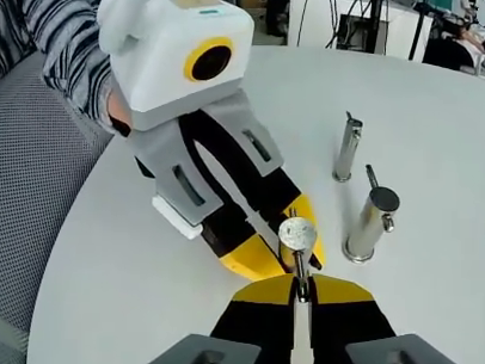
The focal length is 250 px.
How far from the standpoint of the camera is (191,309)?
0.161m

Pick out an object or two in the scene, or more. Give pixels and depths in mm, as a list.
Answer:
- cotter pin (303, 277): 116 mm

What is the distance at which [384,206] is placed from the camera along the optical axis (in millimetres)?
128

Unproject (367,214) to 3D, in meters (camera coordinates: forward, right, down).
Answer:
(0.139, 0.075, 0.021)

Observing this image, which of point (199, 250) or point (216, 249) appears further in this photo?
point (199, 250)

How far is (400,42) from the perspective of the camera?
1.437 m

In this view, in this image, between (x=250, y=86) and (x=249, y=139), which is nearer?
(x=249, y=139)

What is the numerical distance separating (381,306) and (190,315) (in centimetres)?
13.4

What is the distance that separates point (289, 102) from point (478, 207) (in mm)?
277

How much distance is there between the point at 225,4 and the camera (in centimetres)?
10.4

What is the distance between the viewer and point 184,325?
0.153 meters

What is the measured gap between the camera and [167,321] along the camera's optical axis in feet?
0.508

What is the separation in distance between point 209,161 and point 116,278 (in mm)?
149

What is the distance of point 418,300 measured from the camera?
5.45 inches

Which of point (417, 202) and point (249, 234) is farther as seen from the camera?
point (417, 202)

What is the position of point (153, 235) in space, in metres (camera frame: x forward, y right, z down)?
(0.205, -0.078, 0.046)

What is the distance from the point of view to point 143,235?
20.6 cm

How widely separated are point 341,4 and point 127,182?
1.999m
